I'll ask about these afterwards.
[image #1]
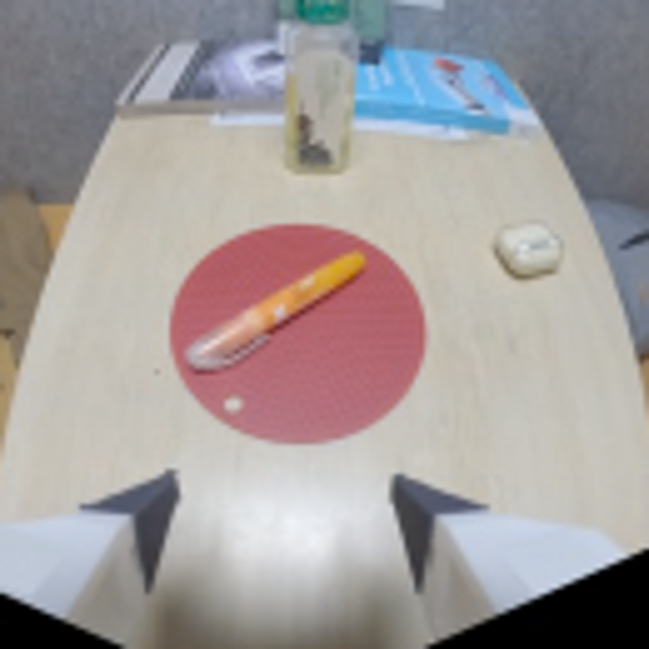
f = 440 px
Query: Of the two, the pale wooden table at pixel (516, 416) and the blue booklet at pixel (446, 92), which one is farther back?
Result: The blue booklet
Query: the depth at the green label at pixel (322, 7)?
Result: ~26 centimeters
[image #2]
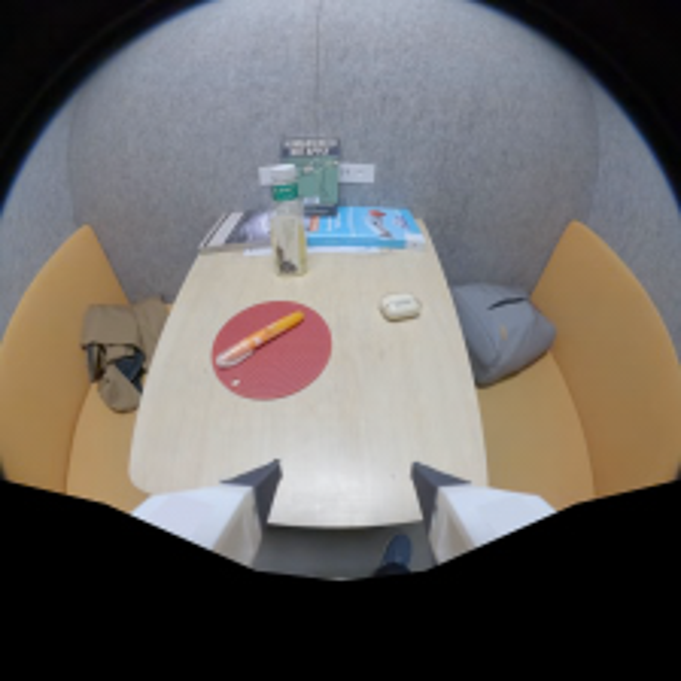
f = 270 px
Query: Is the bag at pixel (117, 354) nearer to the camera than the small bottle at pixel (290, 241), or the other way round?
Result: The small bottle
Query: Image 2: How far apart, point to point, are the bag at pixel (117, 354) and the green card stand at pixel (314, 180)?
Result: ~73 centimeters
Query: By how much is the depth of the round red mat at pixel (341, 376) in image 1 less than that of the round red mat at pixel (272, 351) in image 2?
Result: 8 centimeters
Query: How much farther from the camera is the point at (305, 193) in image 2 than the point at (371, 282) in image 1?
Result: 25 centimeters
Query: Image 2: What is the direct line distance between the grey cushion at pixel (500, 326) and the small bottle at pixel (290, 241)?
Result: ~52 centimeters
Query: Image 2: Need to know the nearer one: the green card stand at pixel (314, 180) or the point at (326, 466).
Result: The point at (326, 466)
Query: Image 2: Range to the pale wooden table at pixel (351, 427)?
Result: ~29 centimeters
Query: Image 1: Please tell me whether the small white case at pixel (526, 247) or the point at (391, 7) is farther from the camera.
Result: The point at (391, 7)
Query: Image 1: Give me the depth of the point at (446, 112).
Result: ~44 centimeters
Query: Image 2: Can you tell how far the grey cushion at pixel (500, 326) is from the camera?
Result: ~58 centimeters
